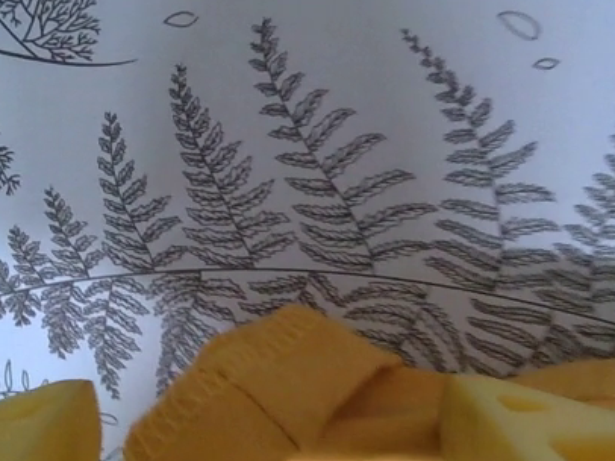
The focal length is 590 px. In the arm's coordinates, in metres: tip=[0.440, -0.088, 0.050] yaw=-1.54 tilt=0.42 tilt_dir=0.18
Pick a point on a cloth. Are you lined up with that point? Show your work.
Cloth: pixel (294, 437)
Where the gripper would land: (269, 403)
Gap right in the picture ≈ 0.004 m
Gap up in the picture ≈ -0.004 m
Picture right, in the arm's axes = (cos(yaw), sin(yaw)) = (cos(-1.54), sin(-1.54)) = (0.031, -1.000)
Picture up, in the arm's axes = (-sin(yaw), cos(yaw)) = (1.000, 0.031)
Move = gap right × picture right + gap up × picture up = 0.004 × (0.031, -1.000) + (-0.004) × (1.000, 0.031) = (-0.004, -0.004) m
Target = tip + move = (0.440, -0.088) + (-0.004, -0.004) = (0.436, -0.092) m
Distance to move = √((-0.004)² + (-0.004)²) = 0.006 m
Lined up (within 0.02 m)? 0.006 < 0.02, so yes
